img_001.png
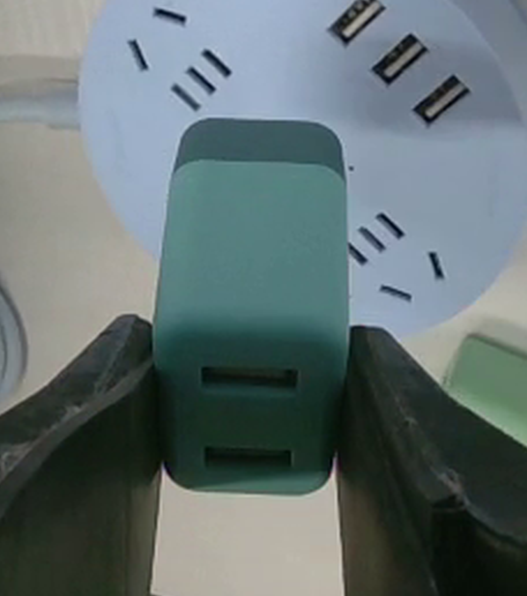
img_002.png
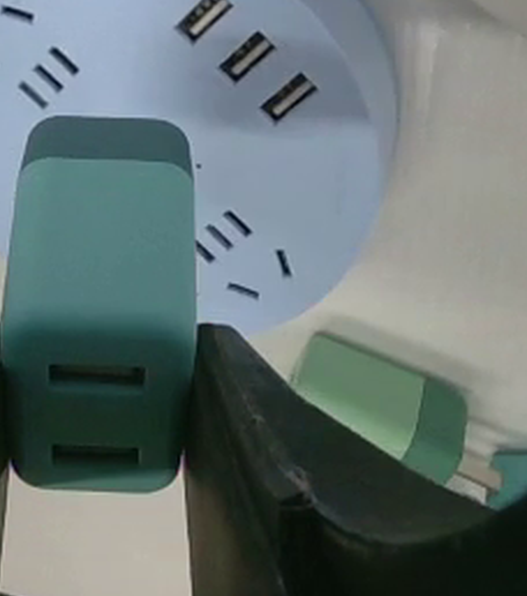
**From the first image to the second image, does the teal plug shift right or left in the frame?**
left

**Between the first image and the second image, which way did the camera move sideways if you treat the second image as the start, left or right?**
left

